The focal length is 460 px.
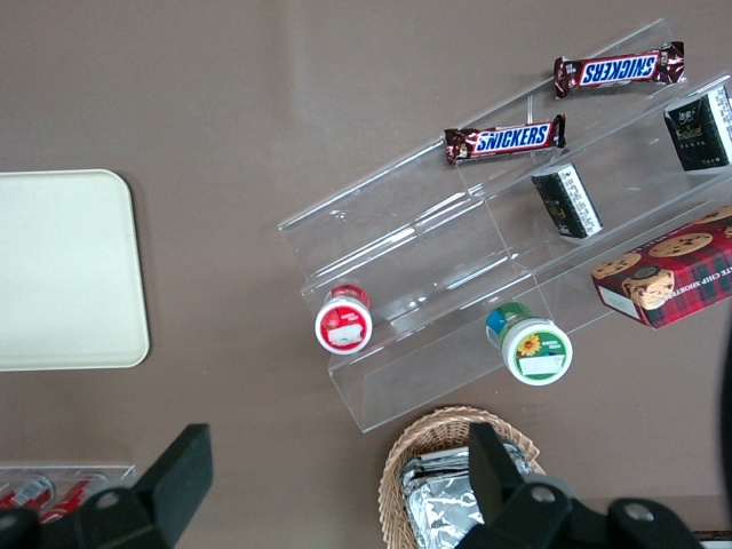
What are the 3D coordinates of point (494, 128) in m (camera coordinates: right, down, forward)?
(0.141, -0.166, 0.529)

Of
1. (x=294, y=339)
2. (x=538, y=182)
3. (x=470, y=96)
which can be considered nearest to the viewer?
(x=538, y=182)

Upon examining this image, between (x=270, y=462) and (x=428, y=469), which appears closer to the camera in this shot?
(x=428, y=469)

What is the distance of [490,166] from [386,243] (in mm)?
157

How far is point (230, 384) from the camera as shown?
0.608m

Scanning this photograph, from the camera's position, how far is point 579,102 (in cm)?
53.9

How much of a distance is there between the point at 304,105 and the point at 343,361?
30.5cm

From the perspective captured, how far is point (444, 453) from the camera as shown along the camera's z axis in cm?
57.3

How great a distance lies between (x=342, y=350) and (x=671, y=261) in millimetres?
279

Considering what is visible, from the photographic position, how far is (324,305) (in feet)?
1.333

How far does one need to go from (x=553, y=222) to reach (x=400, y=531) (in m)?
0.446

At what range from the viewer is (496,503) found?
11.1cm

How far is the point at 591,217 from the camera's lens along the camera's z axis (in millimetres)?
437

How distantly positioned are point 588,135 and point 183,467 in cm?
56.8

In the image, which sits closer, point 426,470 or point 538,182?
point 538,182

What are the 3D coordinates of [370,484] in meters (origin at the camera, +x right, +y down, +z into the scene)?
(-0.004, 0.296, 0.631)

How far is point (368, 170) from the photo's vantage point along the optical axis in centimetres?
55.3

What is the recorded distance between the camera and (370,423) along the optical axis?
495 millimetres

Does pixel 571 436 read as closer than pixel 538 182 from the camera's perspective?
No

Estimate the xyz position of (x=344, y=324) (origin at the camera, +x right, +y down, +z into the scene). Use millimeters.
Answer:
(-25, 47, 403)

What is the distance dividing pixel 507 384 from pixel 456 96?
375 mm

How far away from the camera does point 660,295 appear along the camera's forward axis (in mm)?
346

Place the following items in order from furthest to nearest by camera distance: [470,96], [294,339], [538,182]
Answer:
[294,339] > [470,96] > [538,182]
